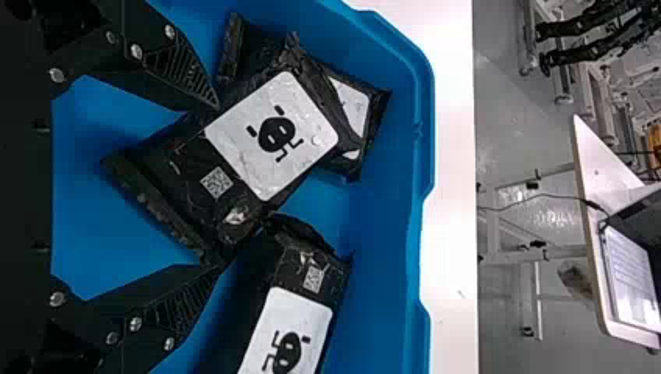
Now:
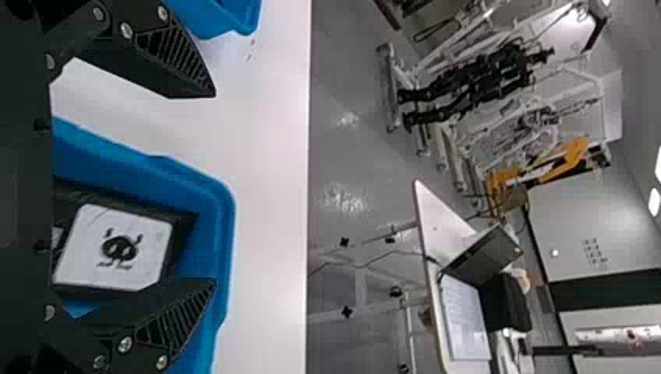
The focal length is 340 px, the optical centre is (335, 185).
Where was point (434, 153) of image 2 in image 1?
[578, 100]
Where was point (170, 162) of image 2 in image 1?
[377, 17]
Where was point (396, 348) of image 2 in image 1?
[520, 309]
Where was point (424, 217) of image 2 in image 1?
[584, 159]
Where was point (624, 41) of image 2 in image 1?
out of view
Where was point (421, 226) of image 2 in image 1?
[580, 169]
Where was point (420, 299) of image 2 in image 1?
[570, 252]
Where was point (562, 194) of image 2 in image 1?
out of view
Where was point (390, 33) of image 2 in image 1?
out of view
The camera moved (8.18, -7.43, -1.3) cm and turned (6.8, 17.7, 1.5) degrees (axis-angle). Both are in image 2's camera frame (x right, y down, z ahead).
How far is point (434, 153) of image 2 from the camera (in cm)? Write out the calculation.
Match in image 1: (578, 100)
Lens distortion: small
With the camera's turn undone = (578, 100) rotated by (-6.8, -17.7, -1.5) degrees = (440, 147)
Disparity in x = 440 - 434 = 6 px, too small to triangulate
Depth by eye ≈ 396.2 cm
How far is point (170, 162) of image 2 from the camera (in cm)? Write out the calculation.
Match in image 1: (377, 17)
Lens distortion: small
With the camera's turn undone = (377, 17) rotated by (-6.8, -17.7, -1.5) degrees = (268, 64)
Disparity in x = 268 - 170 = 98 px
Pixels from centre = 268 - 335 = -67 px
Depth = (focal length * move right - pixels from centre * move ahead) / disparity = (340 * 8.18 - (-67) * (-1.3)) / 98 = (2781.2 - 87.1) / 98 = 2694.1 / 98 = 27.5 cm
